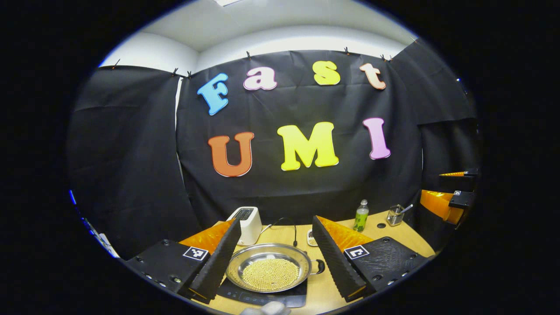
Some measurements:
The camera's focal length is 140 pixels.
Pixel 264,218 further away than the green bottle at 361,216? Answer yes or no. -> Yes.
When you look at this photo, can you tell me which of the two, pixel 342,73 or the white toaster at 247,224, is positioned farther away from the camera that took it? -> Pixel 342,73.
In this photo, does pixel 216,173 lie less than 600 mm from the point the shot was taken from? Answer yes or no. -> No.
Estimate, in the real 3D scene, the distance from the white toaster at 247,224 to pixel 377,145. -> Roughly 85.6 cm.
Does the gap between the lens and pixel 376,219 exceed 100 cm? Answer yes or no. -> No.
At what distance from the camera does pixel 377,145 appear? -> Roughly 68.8 cm.
